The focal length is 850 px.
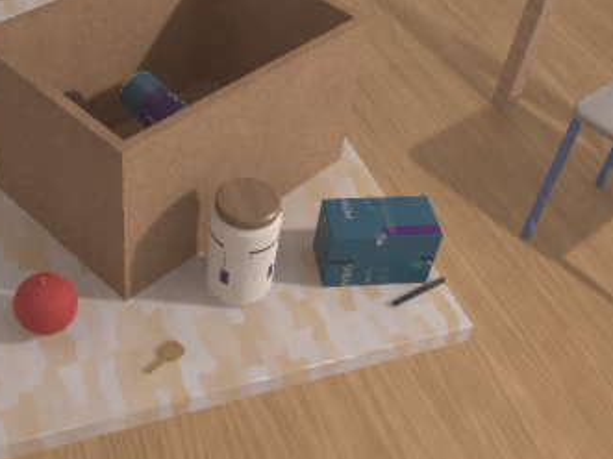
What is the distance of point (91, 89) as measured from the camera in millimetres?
1068

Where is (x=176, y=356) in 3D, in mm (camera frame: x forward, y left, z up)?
(894, 139, -135)

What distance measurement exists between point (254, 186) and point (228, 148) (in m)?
0.06

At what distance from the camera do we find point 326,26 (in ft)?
3.43

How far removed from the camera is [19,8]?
1327mm

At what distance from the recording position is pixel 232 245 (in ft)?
2.90

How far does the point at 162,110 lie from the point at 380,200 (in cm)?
27.5

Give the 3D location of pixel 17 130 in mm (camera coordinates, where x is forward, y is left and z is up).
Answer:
(919, 324, 111)

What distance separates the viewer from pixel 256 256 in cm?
89.8

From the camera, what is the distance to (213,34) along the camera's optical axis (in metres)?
1.20

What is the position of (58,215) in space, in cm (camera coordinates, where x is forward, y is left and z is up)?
(95.3, 28.7, 1.6)

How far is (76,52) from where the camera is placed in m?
1.01

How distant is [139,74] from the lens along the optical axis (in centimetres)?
99.9

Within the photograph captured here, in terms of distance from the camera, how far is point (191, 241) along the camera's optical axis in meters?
0.98
